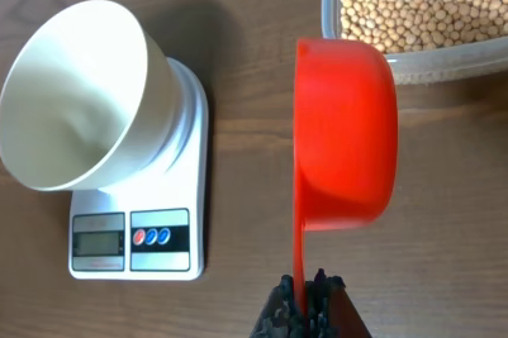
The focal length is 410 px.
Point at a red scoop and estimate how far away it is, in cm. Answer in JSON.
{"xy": [346, 125], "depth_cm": 9.8}
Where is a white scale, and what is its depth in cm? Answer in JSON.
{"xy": [136, 219], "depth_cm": 37.9}
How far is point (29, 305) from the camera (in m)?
0.432
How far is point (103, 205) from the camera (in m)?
0.396
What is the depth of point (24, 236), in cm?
45.9
